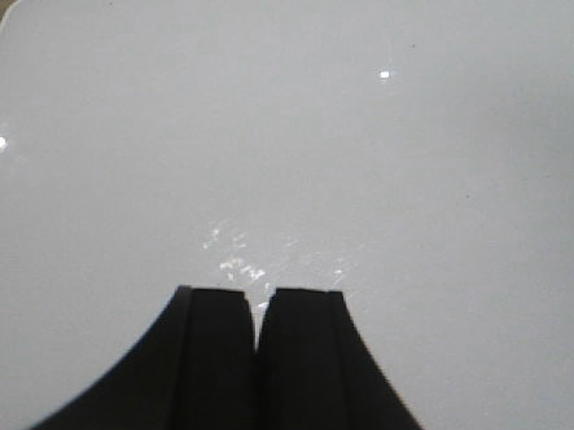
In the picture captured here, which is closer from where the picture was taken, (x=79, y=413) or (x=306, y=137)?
(x=79, y=413)

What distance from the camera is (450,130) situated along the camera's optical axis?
1.782 feet

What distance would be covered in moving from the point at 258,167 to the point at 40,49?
34.7 cm

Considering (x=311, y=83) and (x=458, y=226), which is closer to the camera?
(x=458, y=226)

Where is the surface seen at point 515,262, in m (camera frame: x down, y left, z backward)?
(0.032, -0.156, -0.447)

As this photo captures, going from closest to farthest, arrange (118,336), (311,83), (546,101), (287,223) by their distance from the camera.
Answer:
(118,336) → (287,223) → (546,101) → (311,83)

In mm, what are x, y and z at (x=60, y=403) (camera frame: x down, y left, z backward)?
(125, 150, -422)

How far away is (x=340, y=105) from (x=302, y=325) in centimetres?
50.0

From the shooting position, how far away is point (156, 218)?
0.521 m

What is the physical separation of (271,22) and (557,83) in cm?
30.1

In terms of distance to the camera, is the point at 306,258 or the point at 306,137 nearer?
the point at 306,258

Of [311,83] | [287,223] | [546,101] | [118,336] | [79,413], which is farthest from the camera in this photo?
[311,83]

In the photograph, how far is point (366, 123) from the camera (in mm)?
564

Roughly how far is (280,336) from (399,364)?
32.7 cm

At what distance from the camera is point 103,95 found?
64.7 centimetres

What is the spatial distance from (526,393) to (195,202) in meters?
0.283

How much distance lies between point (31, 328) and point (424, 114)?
1.198ft

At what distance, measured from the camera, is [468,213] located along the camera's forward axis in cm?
48.2

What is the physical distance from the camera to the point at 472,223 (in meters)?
0.475

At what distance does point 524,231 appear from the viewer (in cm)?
46.4

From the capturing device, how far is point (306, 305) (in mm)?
108

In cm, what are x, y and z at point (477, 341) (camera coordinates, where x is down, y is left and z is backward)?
(8.0, -12.0, -41.3)

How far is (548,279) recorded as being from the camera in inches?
17.14
